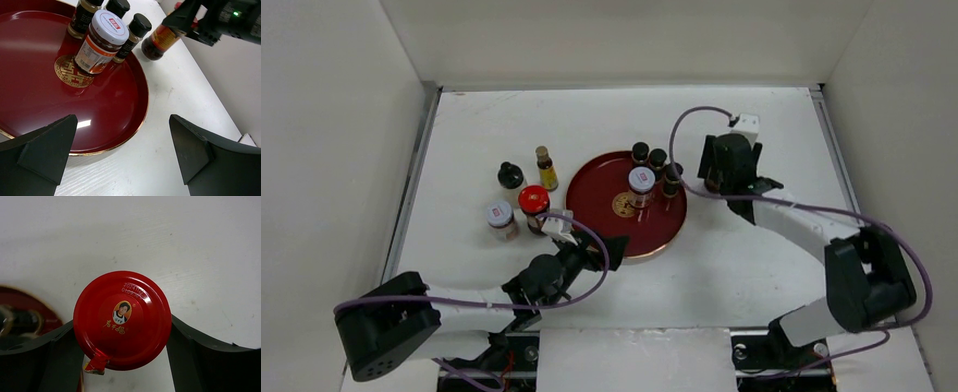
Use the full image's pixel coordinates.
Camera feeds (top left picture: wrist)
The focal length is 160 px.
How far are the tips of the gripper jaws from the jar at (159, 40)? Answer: It's 0.285 metres.
